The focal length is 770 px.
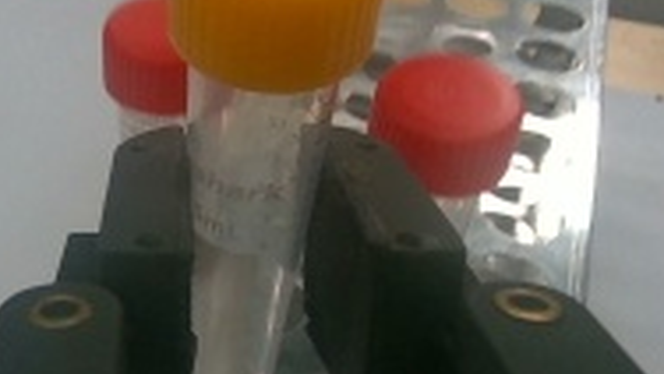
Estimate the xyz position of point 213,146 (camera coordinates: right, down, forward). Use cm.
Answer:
(-1.2, -0.4, 7.9)

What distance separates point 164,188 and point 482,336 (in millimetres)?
37

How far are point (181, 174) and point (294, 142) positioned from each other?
17 millimetres

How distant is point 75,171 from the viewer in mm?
287

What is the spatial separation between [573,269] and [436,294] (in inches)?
4.06

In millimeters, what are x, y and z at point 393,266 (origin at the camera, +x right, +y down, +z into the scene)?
(6, 8, 78)

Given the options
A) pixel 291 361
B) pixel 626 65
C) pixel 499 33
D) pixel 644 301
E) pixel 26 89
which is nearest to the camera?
pixel 291 361

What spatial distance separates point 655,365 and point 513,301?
195 millimetres

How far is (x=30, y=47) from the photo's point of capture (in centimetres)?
34.6

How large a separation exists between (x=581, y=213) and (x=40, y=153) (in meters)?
0.202

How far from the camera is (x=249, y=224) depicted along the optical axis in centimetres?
8.7

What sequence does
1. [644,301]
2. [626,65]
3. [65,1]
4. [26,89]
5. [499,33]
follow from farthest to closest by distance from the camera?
[626,65]
[65,1]
[26,89]
[644,301]
[499,33]

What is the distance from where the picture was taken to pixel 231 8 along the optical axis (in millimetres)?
64

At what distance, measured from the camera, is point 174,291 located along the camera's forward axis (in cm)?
7.5

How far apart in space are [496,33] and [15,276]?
0.172 metres

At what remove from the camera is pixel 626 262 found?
28.4 cm

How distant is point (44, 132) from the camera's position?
30.2 centimetres

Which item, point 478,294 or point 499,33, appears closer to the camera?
point 478,294

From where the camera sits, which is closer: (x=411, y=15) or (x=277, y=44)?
(x=277, y=44)

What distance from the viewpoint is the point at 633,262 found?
0.934 feet

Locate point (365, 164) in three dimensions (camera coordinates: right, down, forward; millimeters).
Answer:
(4, -3, 100)

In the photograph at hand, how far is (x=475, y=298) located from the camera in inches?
3.11
